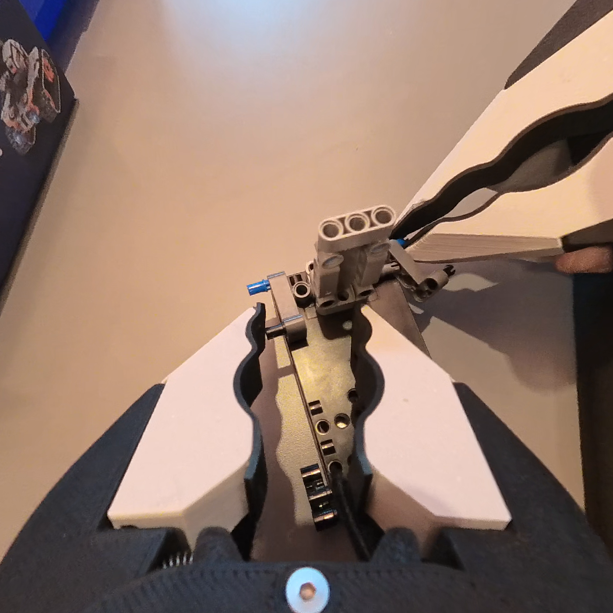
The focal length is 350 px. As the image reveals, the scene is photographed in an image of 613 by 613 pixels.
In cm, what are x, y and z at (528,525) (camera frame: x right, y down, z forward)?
(3.8, 3.8, 5.6)

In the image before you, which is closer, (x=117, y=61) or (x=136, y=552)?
(x=136, y=552)

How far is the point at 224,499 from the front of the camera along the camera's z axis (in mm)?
63

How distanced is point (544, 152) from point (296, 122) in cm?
14.3

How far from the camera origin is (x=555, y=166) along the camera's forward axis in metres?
0.153

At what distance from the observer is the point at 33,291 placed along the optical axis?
0.187m

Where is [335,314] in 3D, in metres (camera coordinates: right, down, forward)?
(0.012, 0.004, 0.148)

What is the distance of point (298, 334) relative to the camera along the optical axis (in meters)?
0.139

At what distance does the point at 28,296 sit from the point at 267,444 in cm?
14.6

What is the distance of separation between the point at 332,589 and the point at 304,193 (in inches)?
7.71

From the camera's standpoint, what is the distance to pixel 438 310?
7.14 inches

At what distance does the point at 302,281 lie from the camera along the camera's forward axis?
14.8 cm

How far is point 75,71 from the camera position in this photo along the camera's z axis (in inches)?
9.94

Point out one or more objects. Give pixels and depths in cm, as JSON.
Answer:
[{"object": "black perforated block", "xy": [316, 375], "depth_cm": 14.0}, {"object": "grey three-hole beam", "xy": [356, 228], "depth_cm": 10.9}]

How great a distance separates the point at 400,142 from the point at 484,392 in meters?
0.156

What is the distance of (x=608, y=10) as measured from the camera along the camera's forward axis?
119 millimetres
